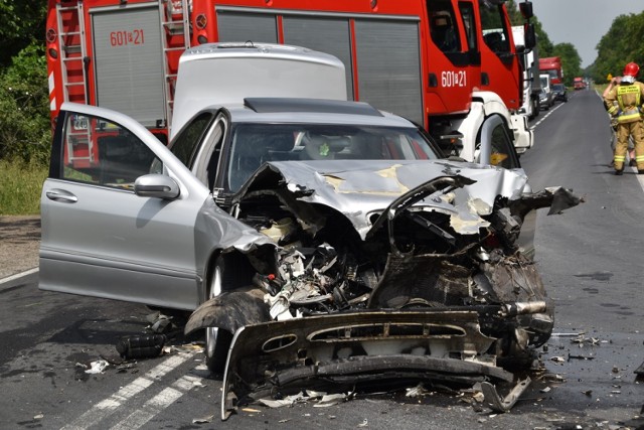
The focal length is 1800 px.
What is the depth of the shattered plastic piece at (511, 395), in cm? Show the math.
Edges: (480, 387), (531, 381)
Real size ≈ 25.5 cm
Size in the image = √((531 − 480)² + (387 − 381)²) = 51 px
Distance from the camera = focal length × real size / size in the image = 1800 × 25.5 / 51 = 900.0 cm
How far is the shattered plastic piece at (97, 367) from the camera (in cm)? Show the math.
Edges: (84, 372), (109, 363)
Real size ≈ 16.4 cm
Size in the image = √((109 − 84)² + (372 − 363)²) = 27 px
Distance from the camera = focal length × real size / size in the image = 1800 × 16.4 / 27 = 1093.3 cm
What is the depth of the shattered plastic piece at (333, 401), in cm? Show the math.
Edges: (314, 404), (348, 399)
Real size ≈ 18.1 cm
Size in the image = √((348 − 314)² + (404 − 399)²) = 34 px
Distance from the camera = focal length × real size / size in the image = 1800 × 18.1 / 34 = 958.2 cm
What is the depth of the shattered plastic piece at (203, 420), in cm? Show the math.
Edges: (191, 422), (213, 418)
Real size ≈ 11.0 cm
Size in the image = √((213 − 191)² + (422 − 418)²) = 22 px
Distance from the camera = focal length × real size / size in the image = 1800 × 11.0 / 22 = 900.0 cm
